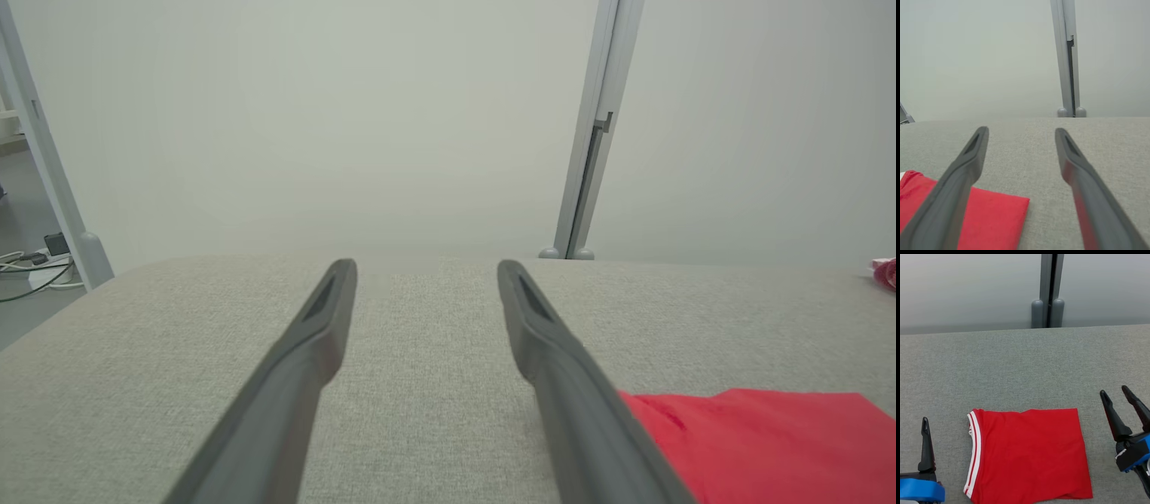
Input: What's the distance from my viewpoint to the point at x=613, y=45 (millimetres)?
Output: I'd say 585 mm.
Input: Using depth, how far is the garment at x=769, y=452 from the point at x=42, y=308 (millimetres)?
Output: My estimate is 1463 mm.
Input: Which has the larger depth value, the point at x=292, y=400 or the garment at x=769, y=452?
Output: I'd go with the garment at x=769, y=452.
